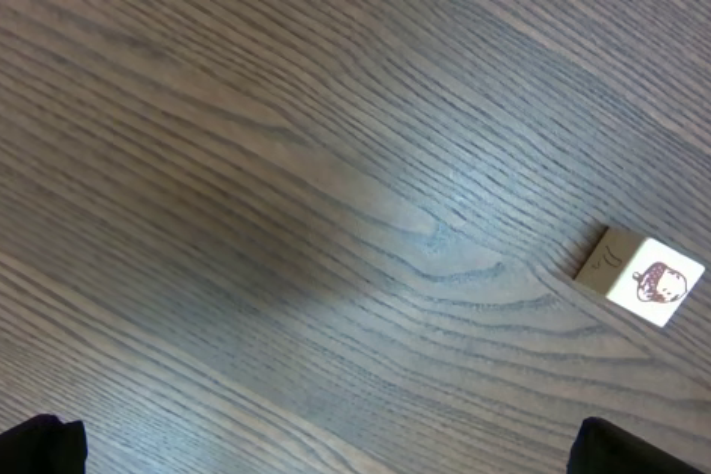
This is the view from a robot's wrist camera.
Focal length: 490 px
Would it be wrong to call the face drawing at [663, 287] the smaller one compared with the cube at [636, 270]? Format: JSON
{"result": "no"}

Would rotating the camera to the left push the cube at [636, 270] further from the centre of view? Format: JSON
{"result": "yes"}

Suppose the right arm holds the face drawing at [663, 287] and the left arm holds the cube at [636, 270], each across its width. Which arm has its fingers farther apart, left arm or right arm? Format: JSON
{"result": "left arm"}

